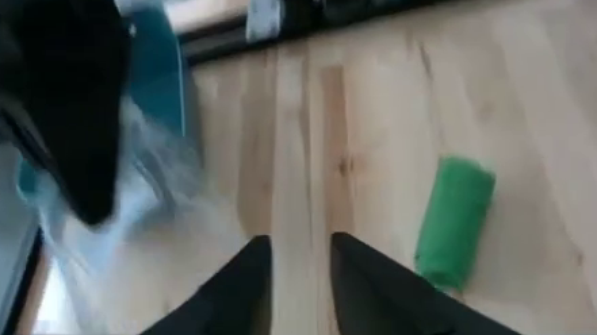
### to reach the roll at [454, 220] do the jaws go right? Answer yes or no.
yes

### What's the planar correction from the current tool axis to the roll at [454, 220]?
149 millimeters to the right and 105 millimeters down

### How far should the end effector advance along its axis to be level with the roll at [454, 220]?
about 239 millimeters

